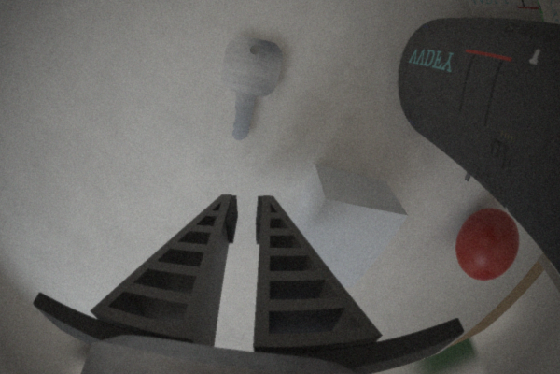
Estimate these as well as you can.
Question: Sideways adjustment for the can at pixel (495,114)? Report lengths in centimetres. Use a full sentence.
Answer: The side-to-side move that centers the gripper on the can at pixel (495,114) is 7 cm right.

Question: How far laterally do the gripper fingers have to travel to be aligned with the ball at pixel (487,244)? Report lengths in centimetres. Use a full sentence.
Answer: To be in line with the ball at pixel (487,244), the fingertips should slide 16 cm right.

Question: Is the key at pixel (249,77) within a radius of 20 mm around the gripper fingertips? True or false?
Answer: false

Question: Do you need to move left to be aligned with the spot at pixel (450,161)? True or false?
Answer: false

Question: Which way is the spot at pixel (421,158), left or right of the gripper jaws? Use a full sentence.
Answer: Relative to the end effector, the spot at pixel (421,158) falls on the right.

